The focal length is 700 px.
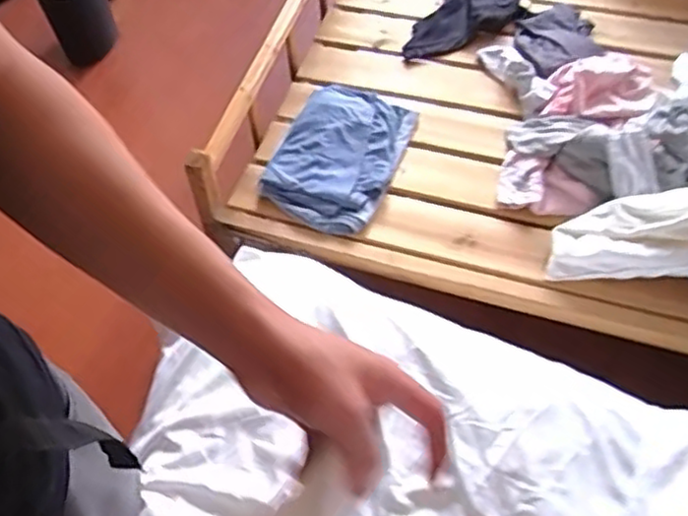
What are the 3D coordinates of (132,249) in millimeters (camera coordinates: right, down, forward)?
(-130, -6, 422)

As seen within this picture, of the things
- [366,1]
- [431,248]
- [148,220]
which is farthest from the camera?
[366,1]

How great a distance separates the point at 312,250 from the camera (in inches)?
52.69

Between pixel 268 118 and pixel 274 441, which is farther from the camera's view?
pixel 268 118

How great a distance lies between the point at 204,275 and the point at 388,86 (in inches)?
50.97

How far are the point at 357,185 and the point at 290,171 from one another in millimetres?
135

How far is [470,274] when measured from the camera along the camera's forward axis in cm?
127.9

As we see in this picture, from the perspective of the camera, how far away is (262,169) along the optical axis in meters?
1.43

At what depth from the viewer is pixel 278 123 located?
152.0 cm

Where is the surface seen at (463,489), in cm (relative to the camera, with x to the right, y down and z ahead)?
(14.1, 27.7, 87.2)

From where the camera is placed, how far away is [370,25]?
1.68m

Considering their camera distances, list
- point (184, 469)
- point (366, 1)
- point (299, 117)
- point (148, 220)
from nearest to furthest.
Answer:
point (148, 220)
point (184, 469)
point (299, 117)
point (366, 1)

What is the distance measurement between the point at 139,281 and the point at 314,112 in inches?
41.82

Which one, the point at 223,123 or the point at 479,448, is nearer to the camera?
the point at 479,448

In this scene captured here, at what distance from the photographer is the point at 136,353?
1.10 metres

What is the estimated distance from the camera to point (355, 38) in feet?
5.46

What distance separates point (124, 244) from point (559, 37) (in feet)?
4.64

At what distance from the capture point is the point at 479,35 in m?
1.60

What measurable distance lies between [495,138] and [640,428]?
2.359ft

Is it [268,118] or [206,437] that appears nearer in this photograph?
[206,437]

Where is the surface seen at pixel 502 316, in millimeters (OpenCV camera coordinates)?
(290, 105, 1318)

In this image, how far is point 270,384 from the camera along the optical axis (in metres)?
0.42

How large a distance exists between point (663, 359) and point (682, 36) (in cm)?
83.6
